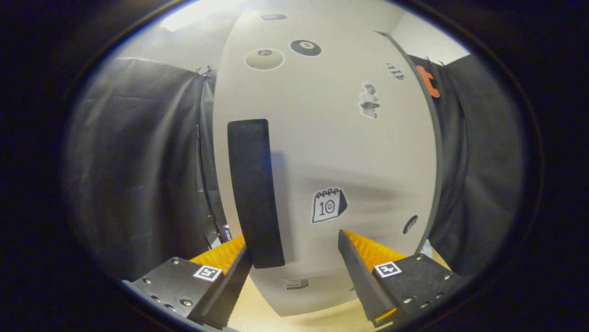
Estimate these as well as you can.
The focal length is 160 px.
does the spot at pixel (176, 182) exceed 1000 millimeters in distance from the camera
No
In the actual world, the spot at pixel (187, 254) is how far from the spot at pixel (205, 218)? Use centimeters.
33 centimeters
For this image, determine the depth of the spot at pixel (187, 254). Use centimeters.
64 centimeters
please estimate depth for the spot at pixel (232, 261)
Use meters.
0.08 meters
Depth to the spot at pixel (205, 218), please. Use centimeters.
79 centimeters
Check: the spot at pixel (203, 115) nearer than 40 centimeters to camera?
No
